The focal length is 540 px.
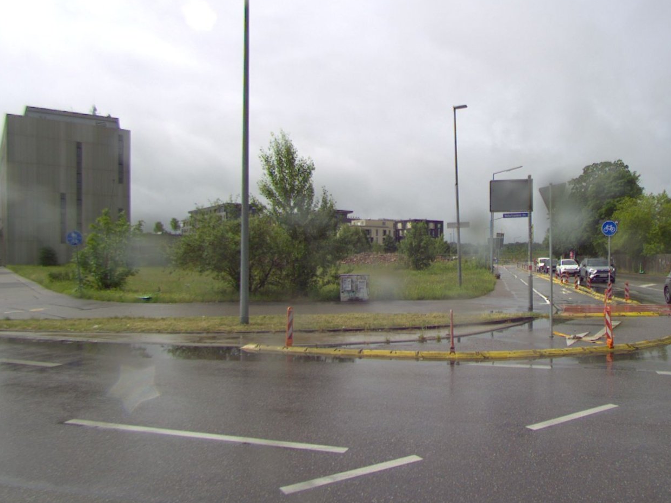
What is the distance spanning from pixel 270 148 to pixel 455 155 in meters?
8.18

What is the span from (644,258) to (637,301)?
42030 mm

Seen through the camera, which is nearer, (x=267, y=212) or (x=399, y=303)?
(x=399, y=303)

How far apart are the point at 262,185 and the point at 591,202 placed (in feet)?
189

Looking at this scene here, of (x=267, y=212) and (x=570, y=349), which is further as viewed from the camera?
(x=267, y=212)

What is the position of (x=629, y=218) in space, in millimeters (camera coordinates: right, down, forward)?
(31270, -3470, 54209)

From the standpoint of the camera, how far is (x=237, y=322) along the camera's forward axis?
1352 centimetres

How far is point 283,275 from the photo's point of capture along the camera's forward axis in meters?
22.5

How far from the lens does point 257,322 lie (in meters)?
13.7

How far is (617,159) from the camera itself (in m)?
74.1

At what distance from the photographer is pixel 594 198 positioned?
6465cm

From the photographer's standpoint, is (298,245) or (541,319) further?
(298,245)

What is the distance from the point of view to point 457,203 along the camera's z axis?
2359 centimetres

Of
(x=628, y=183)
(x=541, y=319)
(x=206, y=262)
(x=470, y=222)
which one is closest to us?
(x=541, y=319)

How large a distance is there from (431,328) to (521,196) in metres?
7.97

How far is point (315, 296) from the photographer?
21319 mm

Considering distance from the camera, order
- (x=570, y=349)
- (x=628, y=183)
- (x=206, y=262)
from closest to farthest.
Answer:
(x=570, y=349), (x=206, y=262), (x=628, y=183)

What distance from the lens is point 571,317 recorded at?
599 inches

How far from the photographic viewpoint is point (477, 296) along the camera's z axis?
2245cm

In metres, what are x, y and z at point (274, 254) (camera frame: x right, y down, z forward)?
(-2.46, 0.11, 22.45)

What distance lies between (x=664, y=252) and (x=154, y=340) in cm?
5498

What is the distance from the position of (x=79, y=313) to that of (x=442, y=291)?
505 inches

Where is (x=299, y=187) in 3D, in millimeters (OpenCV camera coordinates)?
(-1382, -2445, 21748)
